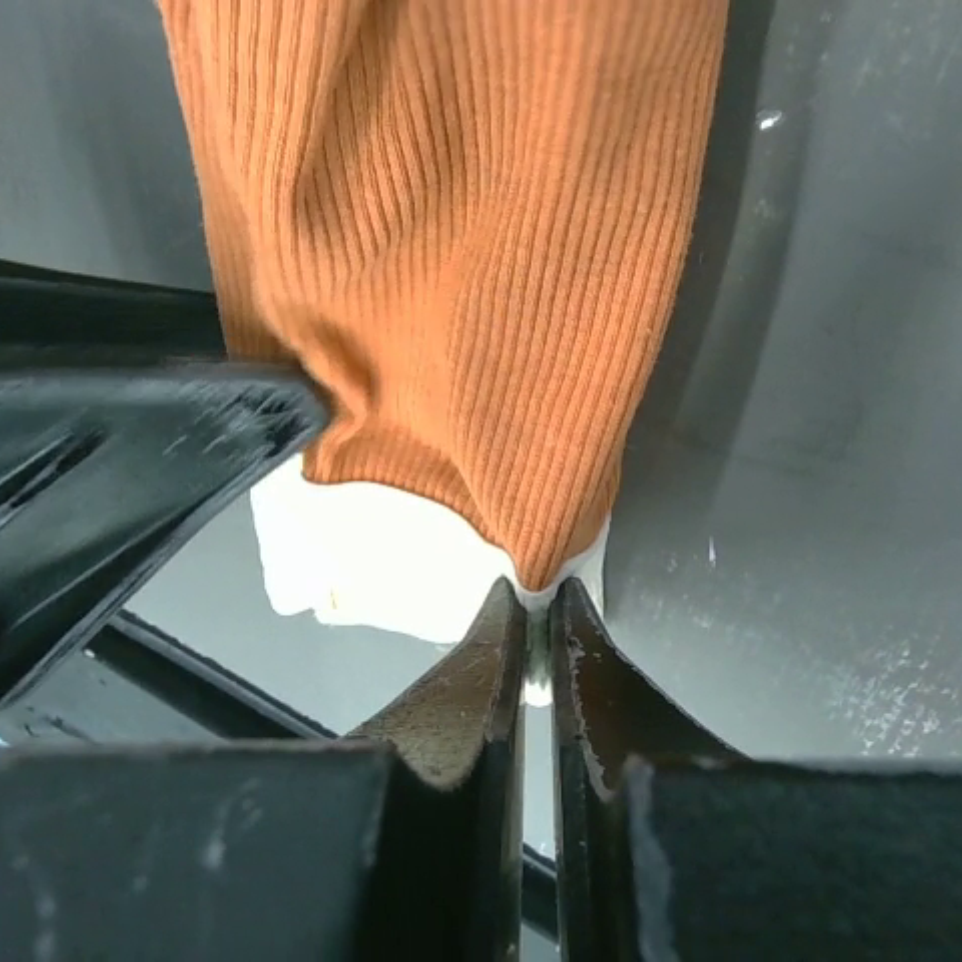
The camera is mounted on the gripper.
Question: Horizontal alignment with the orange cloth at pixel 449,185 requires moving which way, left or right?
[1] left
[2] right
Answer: 1

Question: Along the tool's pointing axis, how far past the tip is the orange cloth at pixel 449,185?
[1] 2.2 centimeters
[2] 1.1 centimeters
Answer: 1

